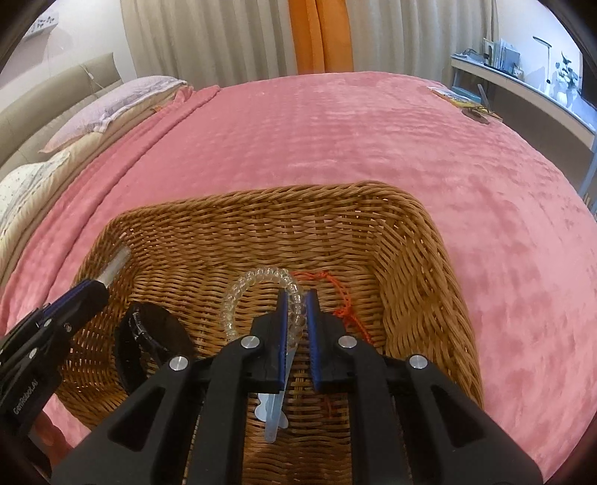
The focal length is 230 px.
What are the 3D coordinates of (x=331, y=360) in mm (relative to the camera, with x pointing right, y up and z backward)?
(12, -42, -73)

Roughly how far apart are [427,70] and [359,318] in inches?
79.74

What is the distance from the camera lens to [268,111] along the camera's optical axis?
509 millimetres

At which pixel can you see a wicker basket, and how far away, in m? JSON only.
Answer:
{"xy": [422, 261], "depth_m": 0.119}

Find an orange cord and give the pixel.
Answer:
[346,311]

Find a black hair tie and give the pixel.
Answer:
(149, 335)

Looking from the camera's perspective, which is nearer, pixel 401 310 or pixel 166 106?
pixel 401 310

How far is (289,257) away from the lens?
0.592 feet

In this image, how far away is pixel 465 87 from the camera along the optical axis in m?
1.202

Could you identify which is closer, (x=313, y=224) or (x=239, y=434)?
(x=239, y=434)

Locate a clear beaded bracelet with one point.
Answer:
(246, 285)

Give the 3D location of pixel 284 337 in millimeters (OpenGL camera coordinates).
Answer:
(-5, -36, -82)

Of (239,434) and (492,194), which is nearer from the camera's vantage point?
(239,434)

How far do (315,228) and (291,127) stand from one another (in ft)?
1.027

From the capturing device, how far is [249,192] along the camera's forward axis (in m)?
0.170

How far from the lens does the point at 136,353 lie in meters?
0.124

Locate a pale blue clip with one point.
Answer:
(274, 414)

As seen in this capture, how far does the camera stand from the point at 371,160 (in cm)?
28.5

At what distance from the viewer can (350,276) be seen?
16.9 centimetres

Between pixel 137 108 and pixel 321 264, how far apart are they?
981 millimetres

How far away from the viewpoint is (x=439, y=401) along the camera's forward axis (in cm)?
4.9

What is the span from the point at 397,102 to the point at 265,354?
2.118ft
